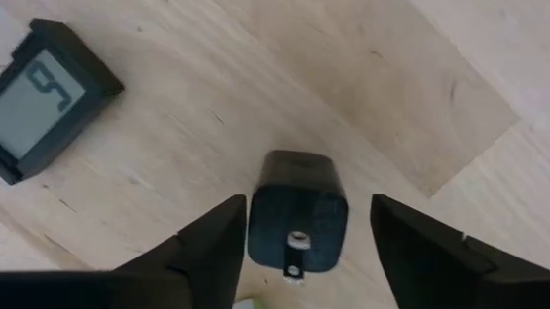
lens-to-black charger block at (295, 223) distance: 10.4 cm
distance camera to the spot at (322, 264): 10.7 cm
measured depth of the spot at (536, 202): 14.0 cm
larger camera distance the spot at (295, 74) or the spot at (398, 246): the spot at (295, 74)
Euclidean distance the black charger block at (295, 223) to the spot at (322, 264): 1.7 cm
